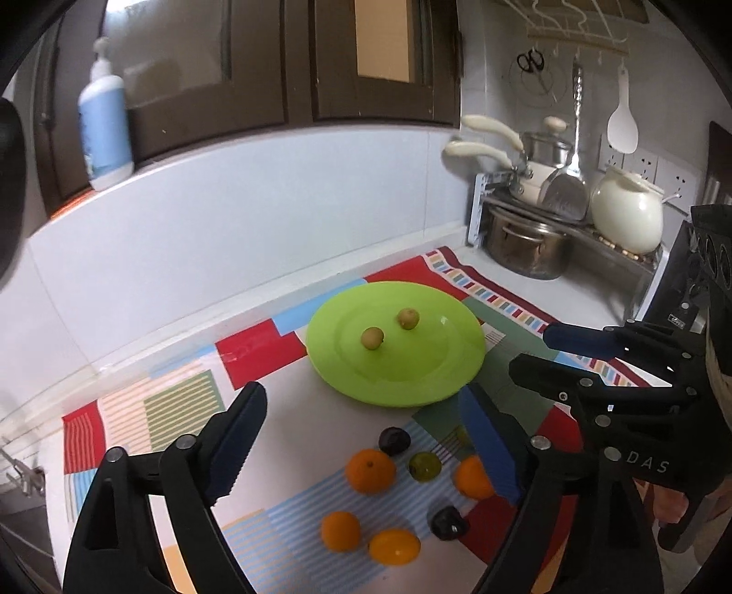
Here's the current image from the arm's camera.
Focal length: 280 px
Question: Find out if the tabletop at (x=573, y=293) is farther than 630 millimeters from the camera
Return JSON.
Answer: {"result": false}

Question: Straight-line distance, the point at (x=365, y=78) to the patterned cloth at (x=256, y=347)? (Unit: mm) Return JSON.
Answer: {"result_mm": 444}

Question: In this picture, how far from the camera is the patterned cloth at (x=256, y=347)? (Unit: mm) Return JSON.
Answer: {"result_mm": 338}

Question: At what distance from the camera does the green plate at (x=426, y=373) appear? (Unit: mm) Return JSON.
Answer: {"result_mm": 303}

Question: Let me know the depth of the point at (x=365, y=78). (Unit: mm) Return JSON.
Answer: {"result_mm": 338}

Question: What's the camera's distance to the point at (x=296, y=197)? (Unit: mm) Return JSON.
Answer: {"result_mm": 326}

Question: Of the point at (x=192, y=224) and the point at (x=230, y=423), is the latter farther from the camera? Return JSON.
Answer: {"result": false}

